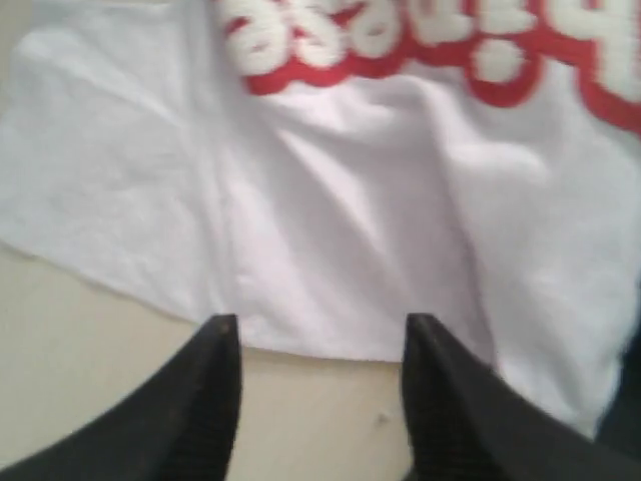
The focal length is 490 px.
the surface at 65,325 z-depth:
31 cm
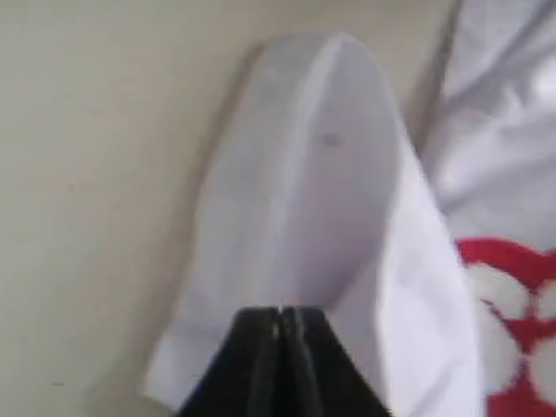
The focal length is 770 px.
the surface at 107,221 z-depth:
31 cm
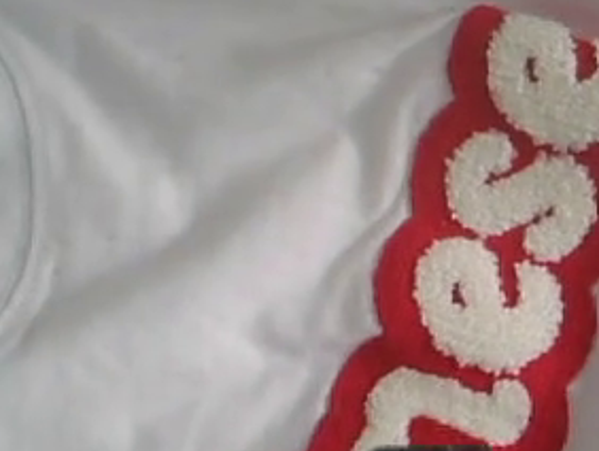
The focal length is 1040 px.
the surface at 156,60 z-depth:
31 cm
